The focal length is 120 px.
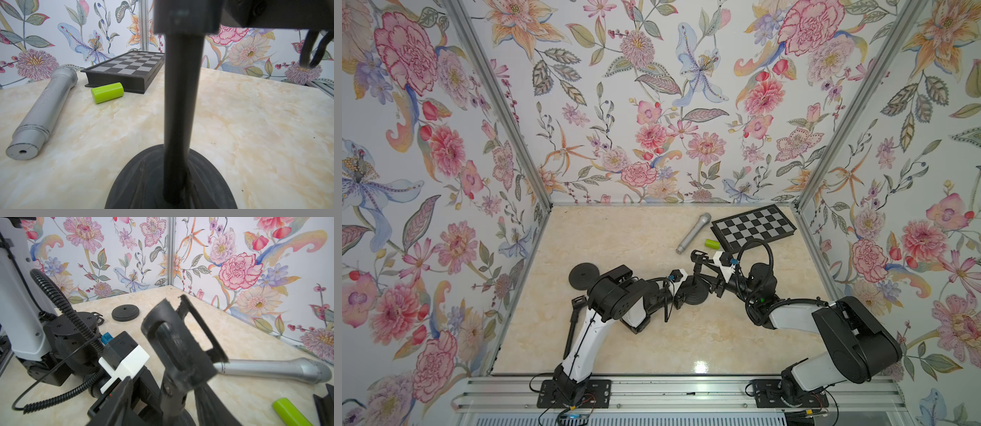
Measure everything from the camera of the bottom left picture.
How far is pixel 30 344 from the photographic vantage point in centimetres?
16.1

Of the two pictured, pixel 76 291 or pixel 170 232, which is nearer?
pixel 76 291

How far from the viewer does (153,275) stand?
78.6 cm

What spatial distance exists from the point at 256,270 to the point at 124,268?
2.053 ft

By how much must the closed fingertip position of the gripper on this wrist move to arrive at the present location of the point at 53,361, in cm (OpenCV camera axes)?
(-17.1, 1.4, 8.7)

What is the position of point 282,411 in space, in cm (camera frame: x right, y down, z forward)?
(20.7, 15.2, 20.3)

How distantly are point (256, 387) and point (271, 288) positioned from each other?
0.308 m

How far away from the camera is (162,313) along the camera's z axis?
6.5cm

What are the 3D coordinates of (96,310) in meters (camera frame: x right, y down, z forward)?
(-0.303, -0.029, 0.530)

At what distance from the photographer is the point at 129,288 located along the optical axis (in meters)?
0.742

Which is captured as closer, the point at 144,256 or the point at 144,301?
the point at 144,301

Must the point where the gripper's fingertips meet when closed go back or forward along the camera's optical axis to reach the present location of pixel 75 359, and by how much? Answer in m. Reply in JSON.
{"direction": "forward", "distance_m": 0.065}

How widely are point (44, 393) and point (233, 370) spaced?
40.3cm

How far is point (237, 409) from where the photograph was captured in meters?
0.221

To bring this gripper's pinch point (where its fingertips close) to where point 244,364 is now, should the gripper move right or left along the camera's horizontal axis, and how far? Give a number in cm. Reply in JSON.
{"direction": "right", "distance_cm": 18.3}

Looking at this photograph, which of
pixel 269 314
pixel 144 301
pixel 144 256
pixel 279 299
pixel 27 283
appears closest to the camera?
pixel 27 283

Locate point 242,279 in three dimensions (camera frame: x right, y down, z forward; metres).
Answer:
(0.311, -0.136, 0.457)

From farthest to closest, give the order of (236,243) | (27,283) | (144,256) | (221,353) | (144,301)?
(144,256) > (144,301) > (236,243) > (27,283) > (221,353)

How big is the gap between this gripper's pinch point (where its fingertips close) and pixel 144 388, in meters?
0.106

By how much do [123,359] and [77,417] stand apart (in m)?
0.189

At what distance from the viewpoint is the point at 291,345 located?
351mm

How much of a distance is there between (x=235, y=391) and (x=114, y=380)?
0.817ft

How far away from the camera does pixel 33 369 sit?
0.586 feet

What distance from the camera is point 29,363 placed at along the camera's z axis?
7.07 inches

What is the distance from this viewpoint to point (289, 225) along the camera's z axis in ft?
1.058

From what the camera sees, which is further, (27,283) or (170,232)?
(170,232)

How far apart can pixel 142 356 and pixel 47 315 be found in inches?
6.47
